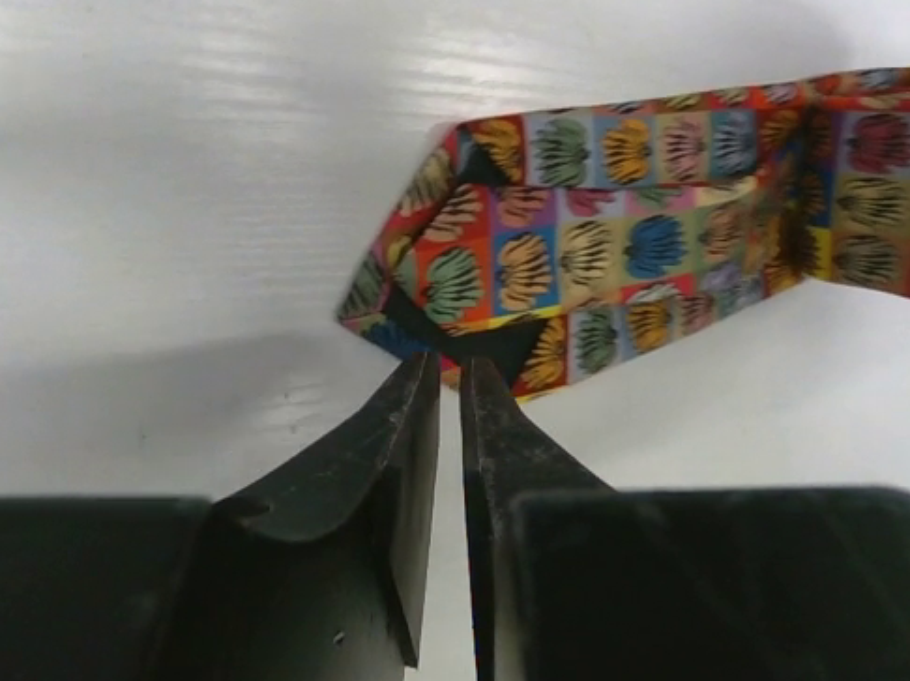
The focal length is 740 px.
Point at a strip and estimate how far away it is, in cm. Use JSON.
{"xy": [660, 240], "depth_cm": 20.2}
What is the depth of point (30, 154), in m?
0.131
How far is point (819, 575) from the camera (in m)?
0.031
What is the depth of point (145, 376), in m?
0.149
